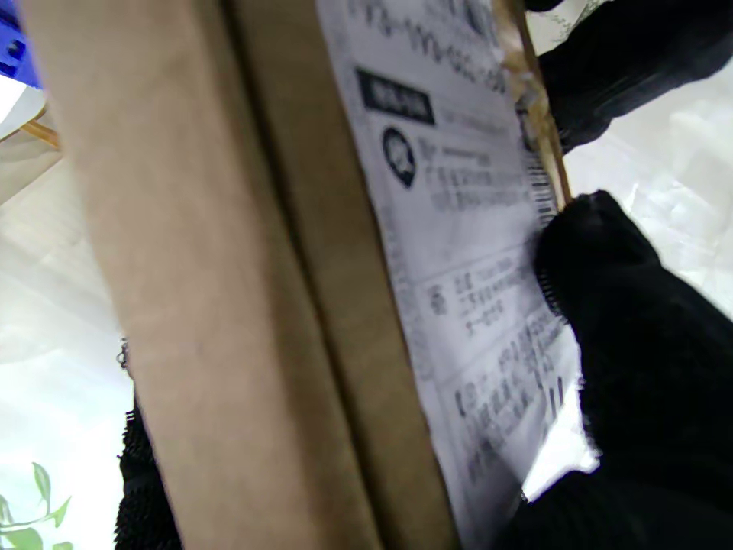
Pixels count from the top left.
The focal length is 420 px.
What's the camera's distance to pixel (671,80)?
9.0 centimeters

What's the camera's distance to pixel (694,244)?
62.8 centimeters

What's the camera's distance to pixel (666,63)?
8.7 centimeters

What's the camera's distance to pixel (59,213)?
54.7 centimeters

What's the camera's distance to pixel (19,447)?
46.2 centimeters

